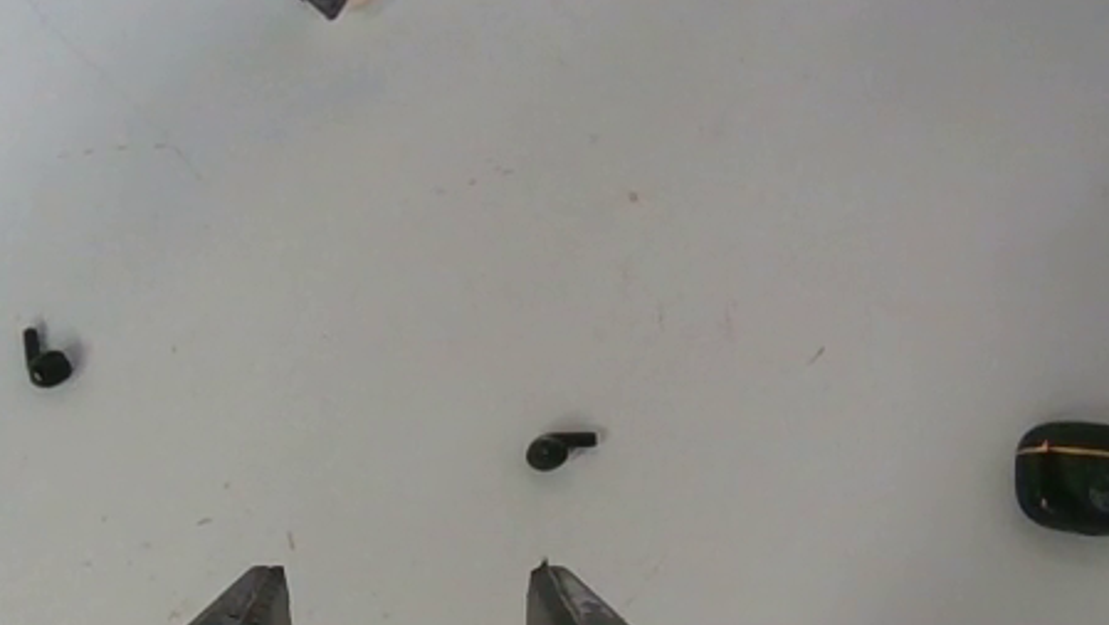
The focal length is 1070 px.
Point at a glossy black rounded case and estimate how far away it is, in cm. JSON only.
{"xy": [1088, 478], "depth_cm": 41.1}
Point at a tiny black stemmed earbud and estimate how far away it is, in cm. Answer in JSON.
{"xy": [559, 445], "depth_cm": 43.4}
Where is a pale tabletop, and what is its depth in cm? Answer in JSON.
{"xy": [739, 164], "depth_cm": 47.2}
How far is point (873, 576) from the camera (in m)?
0.427
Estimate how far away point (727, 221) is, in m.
0.466
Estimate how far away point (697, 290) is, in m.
0.459
